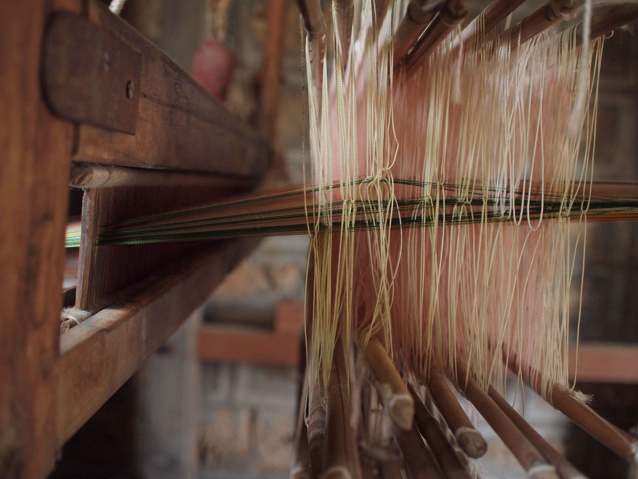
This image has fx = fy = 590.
Is the weathered wooden plank at 133,332 nearer the camera than the wooden peg at 389,384, or is it the reverse? Answer in JSON. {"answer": "wooden peg"}
Measured side to side, is the weathered wooden plank at 133,332 larger than 5 cm? Answer in JSON. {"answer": true}
Does the wooden peg at 389,384 fit in 4 cm of space side to side? Answer in JSON. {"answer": true}
